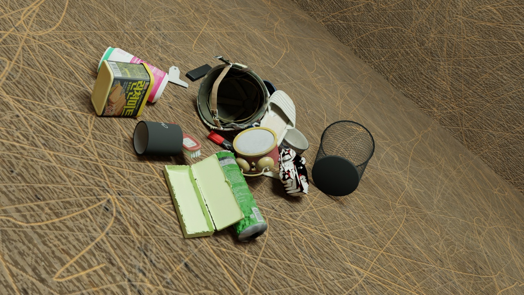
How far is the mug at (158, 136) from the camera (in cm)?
88.0
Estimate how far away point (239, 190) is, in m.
0.845
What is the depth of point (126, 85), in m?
0.849
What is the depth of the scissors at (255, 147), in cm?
111.4
